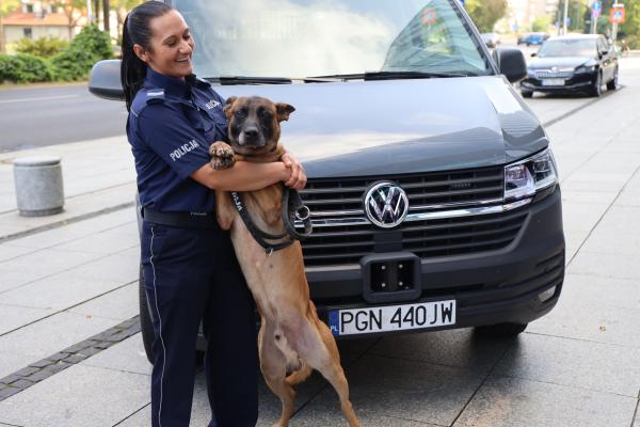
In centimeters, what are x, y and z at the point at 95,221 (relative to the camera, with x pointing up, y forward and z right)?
(-8, 833, -228)

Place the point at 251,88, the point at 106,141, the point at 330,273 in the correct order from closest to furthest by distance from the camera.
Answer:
the point at 330,273, the point at 251,88, the point at 106,141

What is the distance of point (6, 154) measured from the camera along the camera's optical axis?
13.6 m

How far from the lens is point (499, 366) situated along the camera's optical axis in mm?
4438

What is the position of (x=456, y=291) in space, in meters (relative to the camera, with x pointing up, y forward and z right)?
(-0.36, 3.80, 0.63)

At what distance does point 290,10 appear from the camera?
16.5 ft

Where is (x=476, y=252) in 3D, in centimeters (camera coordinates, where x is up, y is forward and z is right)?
(-18, 382, 73)

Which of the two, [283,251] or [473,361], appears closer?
[283,251]

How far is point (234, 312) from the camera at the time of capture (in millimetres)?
3252

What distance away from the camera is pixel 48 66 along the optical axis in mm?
33344

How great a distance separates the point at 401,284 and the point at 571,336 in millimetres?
1648

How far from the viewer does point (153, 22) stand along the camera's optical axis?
113 inches

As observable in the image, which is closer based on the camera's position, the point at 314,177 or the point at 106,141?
the point at 314,177

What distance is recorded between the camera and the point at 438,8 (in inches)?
213

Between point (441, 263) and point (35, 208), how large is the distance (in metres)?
5.95

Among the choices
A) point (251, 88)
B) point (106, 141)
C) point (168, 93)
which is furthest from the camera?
point (106, 141)

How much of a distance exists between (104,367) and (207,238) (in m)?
1.85

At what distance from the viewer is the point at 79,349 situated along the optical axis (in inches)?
190

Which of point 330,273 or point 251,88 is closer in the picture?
point 330,273

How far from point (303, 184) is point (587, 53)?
2118 centimetres

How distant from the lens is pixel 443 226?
3754 millimetres

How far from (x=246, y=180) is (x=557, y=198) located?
6.13ft

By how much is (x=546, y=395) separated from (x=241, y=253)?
6.03 feet
